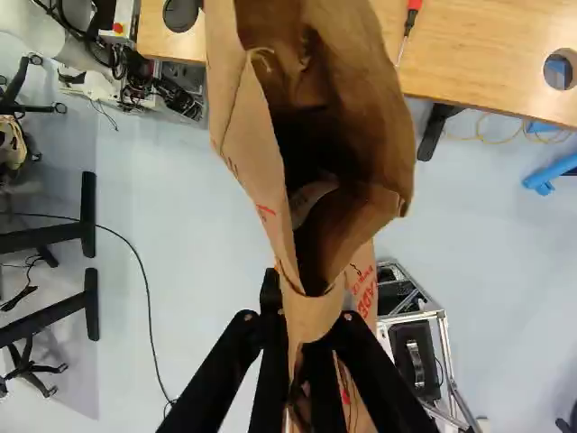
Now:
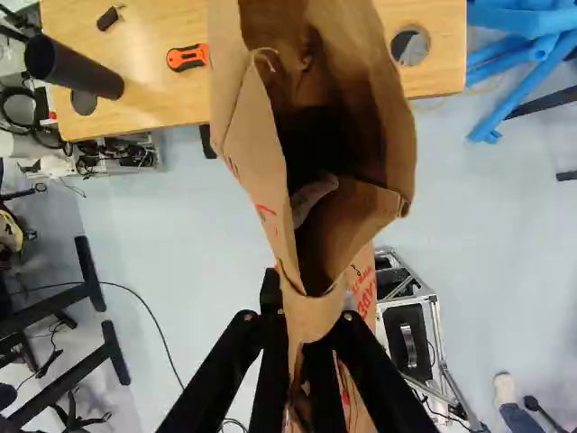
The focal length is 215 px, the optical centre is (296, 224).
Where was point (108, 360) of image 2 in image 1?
[82, 310]
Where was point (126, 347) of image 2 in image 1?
[105, 301]
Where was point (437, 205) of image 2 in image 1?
[472, 240]
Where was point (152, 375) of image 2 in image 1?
[125, 337]
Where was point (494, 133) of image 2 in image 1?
[548, 185]
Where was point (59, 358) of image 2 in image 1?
[31, 295]
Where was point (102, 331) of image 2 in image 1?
[84, 278]
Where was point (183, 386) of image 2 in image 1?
[155, 356]
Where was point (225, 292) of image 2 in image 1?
[230, 271]
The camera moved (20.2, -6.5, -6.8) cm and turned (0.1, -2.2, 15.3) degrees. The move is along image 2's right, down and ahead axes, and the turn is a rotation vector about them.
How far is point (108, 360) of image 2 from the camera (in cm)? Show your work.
Match in image 1: (82, 310)
Lens distortion: too large to triangulate
Depth ≈ 173.1 cm
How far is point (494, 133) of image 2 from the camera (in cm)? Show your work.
Match in image 1: (548, 185)
Lens distortion: too large to triangulate
Depth ≈ 101.7 cm
